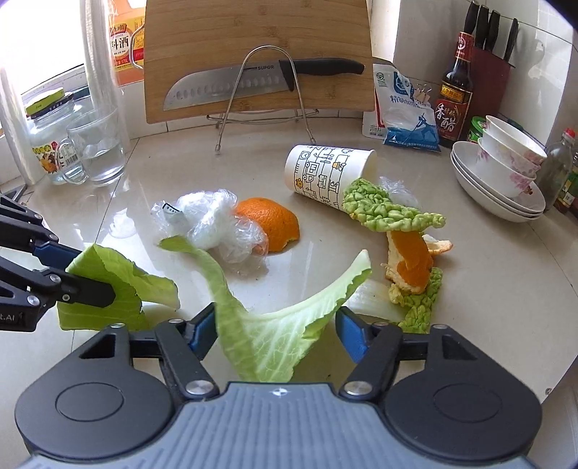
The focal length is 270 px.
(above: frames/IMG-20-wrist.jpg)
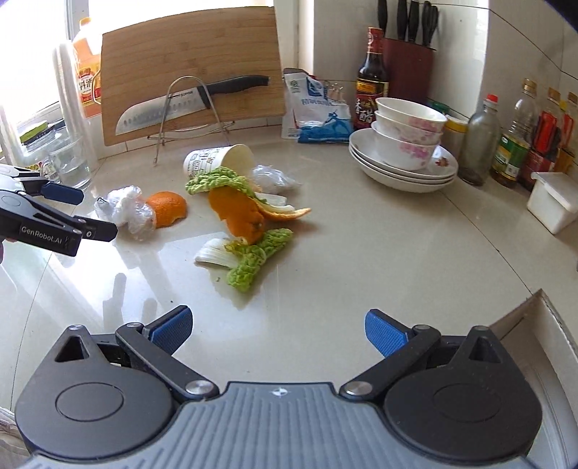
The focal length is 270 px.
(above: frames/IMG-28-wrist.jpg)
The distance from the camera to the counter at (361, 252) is 27.4 cm.
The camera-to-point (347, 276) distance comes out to 25.2 cm.
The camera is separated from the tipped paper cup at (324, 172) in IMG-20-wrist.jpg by 24.4 cm.
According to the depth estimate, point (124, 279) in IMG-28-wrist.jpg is 24.9 cm from the camera.
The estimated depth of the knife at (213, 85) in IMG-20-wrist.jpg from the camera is 31.2 cm.
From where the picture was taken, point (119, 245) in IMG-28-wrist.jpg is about 28.7 cm away.
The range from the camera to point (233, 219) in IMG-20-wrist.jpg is 21.3 cm.
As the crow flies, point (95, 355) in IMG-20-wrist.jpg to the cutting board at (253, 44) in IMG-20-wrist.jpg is 39.9 cm.
